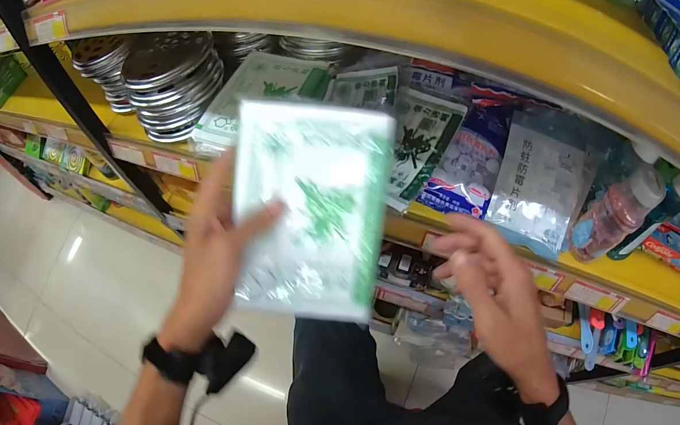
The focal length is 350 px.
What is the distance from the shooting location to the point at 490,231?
28.9 cm

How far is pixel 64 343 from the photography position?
99.5cm

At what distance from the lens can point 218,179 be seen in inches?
11.45

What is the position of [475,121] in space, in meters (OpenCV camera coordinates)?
(0.175, -0.119, 0.424)

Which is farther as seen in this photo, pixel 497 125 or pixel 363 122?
pixel 497 125

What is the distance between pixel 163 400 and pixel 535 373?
32.0 centimetres

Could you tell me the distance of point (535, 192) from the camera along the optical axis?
1.263 ft

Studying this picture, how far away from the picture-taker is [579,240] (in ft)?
1.165

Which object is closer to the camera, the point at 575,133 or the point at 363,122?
the point at 363,122

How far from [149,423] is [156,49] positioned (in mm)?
466

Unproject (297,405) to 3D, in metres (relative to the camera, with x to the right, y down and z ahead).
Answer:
(-0.065, 0.299, 0.488)

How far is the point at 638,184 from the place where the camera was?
259mm

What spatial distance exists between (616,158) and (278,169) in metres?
0.391

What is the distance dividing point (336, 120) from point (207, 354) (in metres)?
0.238

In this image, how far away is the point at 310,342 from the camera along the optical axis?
0.561 meters

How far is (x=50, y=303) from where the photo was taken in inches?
43.62

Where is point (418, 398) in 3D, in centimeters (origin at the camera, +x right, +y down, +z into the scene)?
(23.9, 54.7, 93.1)

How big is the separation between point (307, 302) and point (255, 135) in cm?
15.5

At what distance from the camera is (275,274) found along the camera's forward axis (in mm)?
310

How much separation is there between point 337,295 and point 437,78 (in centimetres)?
32.8
